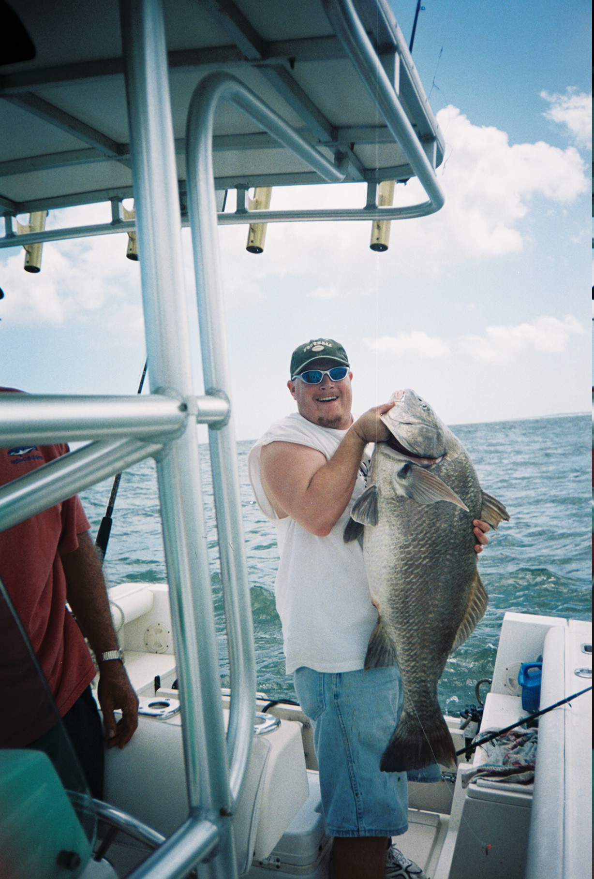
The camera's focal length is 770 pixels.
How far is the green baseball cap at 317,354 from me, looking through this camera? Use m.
About 2.280 meters.
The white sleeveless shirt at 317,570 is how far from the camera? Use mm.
About 2295 millimeters.
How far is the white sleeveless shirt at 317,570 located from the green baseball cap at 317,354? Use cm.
About 64.7 centimeters.
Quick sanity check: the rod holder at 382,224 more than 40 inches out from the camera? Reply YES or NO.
YES.
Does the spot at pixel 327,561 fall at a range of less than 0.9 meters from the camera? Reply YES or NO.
NO.
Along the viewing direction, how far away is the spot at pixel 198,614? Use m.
About 1.357 meters.
